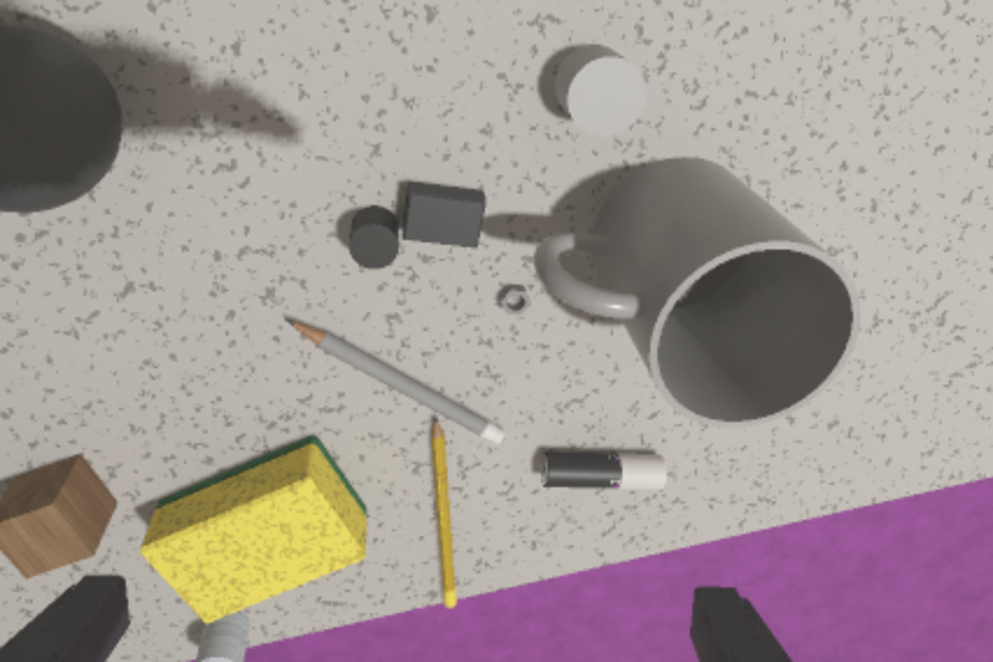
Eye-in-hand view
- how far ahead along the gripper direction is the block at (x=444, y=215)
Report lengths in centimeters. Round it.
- 23 centimeters
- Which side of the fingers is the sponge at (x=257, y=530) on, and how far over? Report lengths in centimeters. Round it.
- left 10 centimeters
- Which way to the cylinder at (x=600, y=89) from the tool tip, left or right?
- right
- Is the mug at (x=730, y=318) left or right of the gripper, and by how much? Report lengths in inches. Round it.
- right 5 inches
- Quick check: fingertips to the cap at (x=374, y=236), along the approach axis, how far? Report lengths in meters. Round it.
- 0.22 meters
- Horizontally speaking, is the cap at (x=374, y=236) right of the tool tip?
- no
